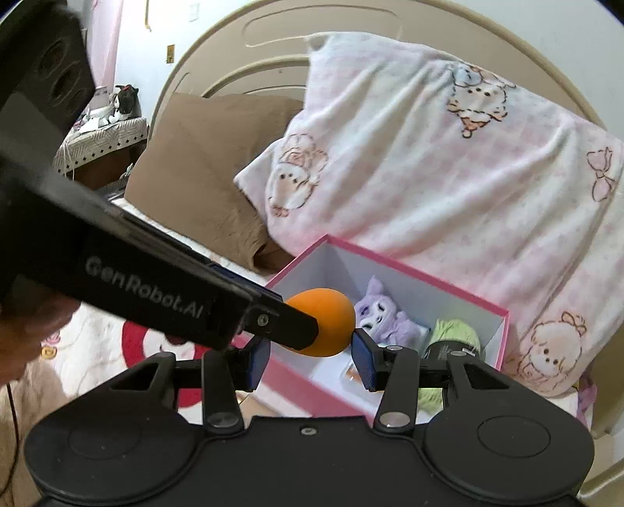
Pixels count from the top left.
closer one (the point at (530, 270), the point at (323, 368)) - The point at (530, 270)
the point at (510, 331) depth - 315 mm
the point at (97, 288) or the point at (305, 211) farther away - The point at (305, 211)
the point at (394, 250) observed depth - 397 mm
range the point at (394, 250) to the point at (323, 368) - 191 mm
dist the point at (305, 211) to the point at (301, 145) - 104 mm
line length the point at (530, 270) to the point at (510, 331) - 87 mm
